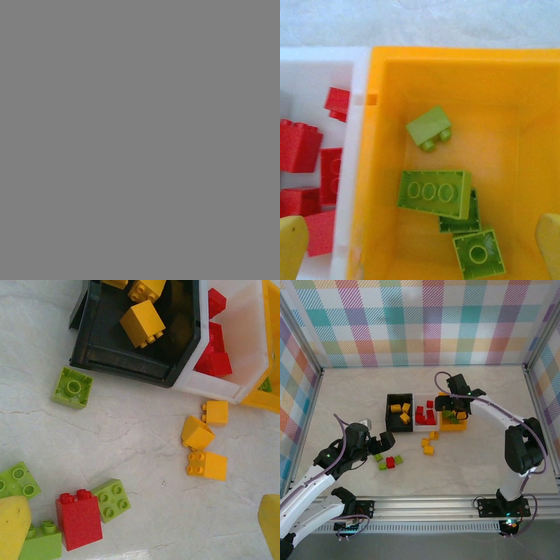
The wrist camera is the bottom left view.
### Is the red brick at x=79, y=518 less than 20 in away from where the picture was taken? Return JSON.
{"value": true}

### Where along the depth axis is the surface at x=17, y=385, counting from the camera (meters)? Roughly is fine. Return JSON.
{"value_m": 0.22}

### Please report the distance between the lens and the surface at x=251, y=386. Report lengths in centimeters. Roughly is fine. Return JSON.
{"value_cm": 31}

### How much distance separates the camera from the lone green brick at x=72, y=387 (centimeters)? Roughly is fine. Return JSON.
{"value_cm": 23}

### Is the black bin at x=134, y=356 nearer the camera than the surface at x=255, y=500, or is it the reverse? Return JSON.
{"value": "black bin at x=134, y=356"}

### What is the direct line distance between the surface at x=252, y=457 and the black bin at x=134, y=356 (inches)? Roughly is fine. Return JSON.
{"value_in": 11}

